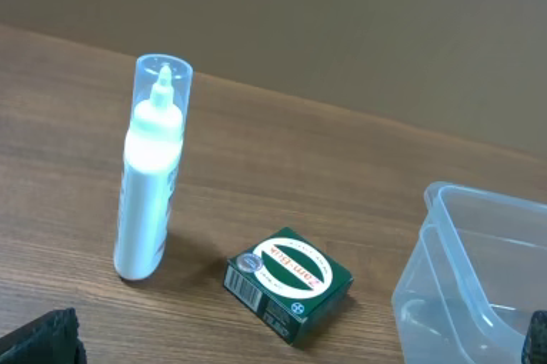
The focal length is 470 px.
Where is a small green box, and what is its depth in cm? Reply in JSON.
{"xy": [286, 281], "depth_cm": 29.7}
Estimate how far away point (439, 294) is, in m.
0.273
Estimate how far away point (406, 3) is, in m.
0.555
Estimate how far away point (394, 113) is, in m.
0.634
